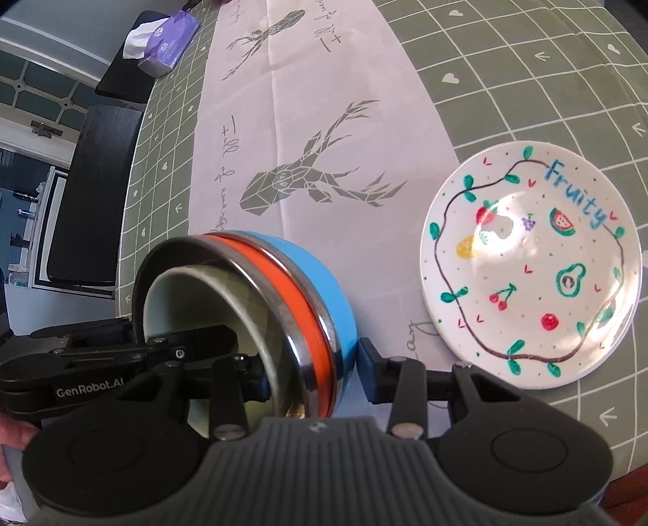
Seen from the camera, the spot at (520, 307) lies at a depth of 14.6 centimetres.
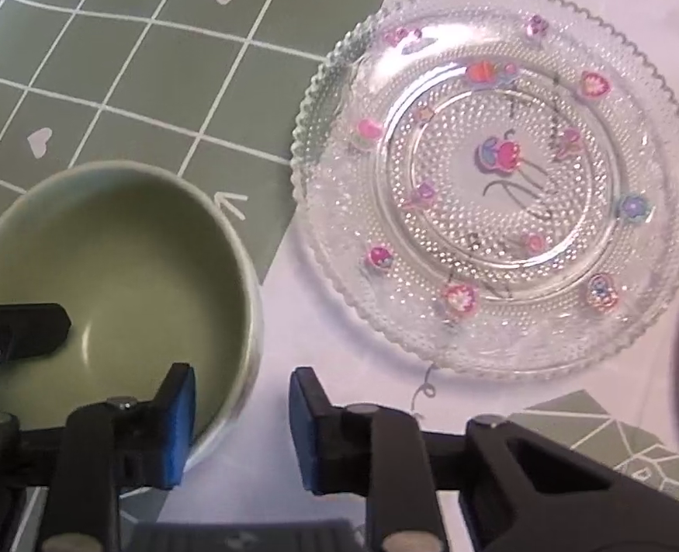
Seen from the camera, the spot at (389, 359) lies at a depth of 19.4 centimetres.
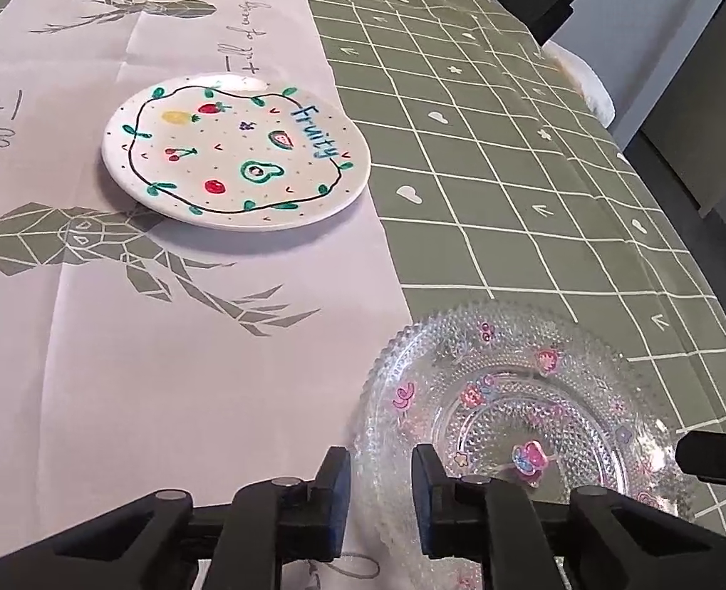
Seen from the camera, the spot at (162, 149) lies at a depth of 26.7 centimetres.
